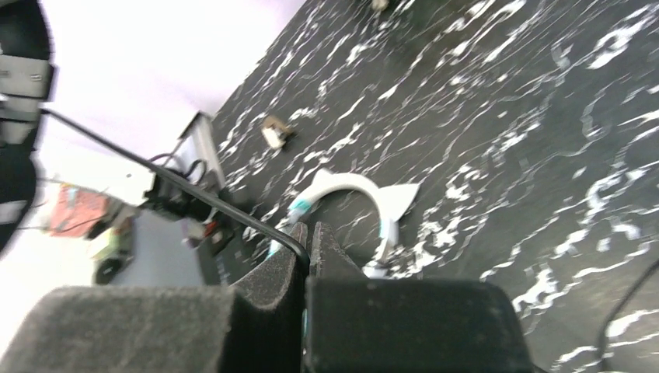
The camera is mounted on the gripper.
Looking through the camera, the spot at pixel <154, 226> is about 84.8 centimetres away.
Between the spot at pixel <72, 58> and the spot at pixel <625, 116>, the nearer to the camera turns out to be the spot at pixel <625, 116>.
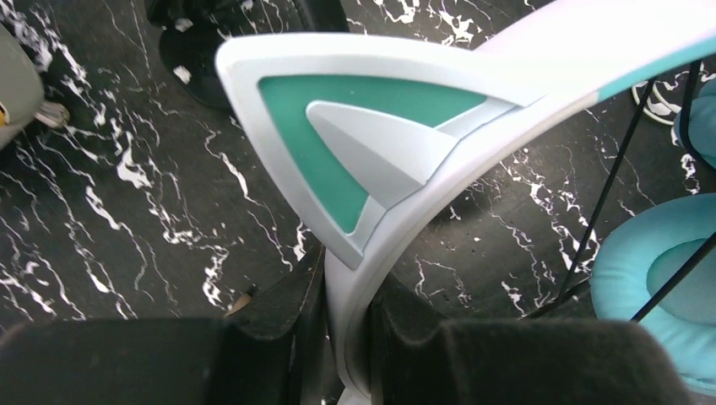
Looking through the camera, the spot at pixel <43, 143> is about 37.4 centimetres away.
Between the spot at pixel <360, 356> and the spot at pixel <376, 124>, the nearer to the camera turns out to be the spot at pixel <376, 124>.
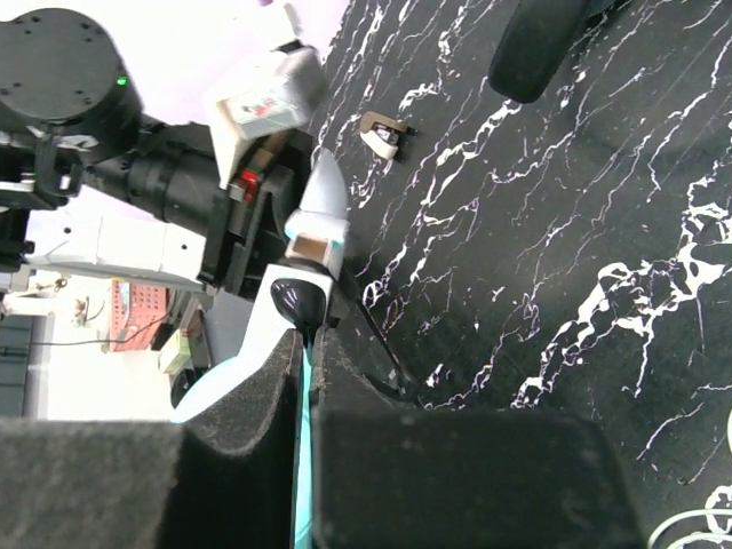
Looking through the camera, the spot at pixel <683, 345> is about 31.6 centimetres away.
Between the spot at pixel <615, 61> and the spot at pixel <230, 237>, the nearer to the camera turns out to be the spot at pixel <230, 237>.
